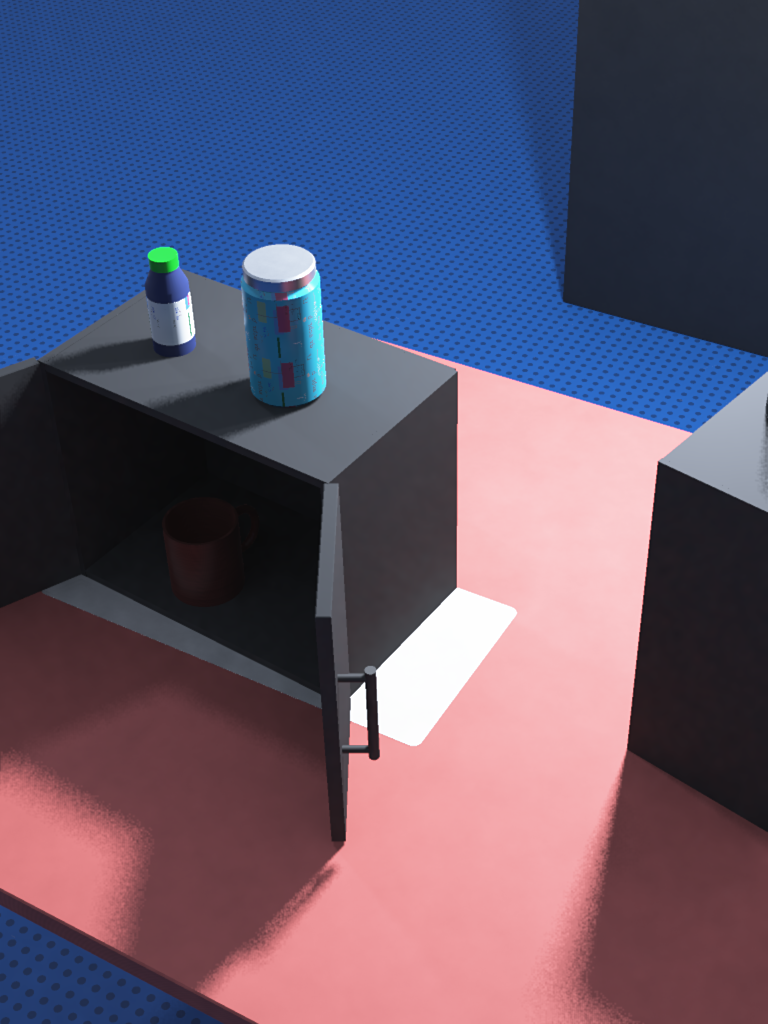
How far does the camera sit from the spot at pixel (751, 394)?
Answer:
About 1.44 m.
In this image, is the bottle at pixel (169, 305) over 4 m away from the camera? Yes or no?
Answer:
No.
Distance from camera: which is greater, the spot at pixel (726, 183) or the spot at pixel (296, 373)?
Answer:
The spot at pixel (726, 183).
